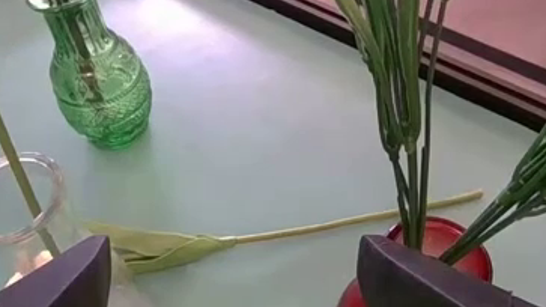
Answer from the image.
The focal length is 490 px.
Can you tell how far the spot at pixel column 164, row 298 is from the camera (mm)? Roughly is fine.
300

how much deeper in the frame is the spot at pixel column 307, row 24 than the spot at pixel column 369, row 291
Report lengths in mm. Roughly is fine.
365

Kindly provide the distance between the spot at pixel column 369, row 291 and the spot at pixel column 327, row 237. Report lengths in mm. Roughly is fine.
222

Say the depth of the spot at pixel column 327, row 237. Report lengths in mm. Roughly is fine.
326

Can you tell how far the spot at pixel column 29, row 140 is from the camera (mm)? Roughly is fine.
395

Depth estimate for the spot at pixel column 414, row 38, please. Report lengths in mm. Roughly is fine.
173

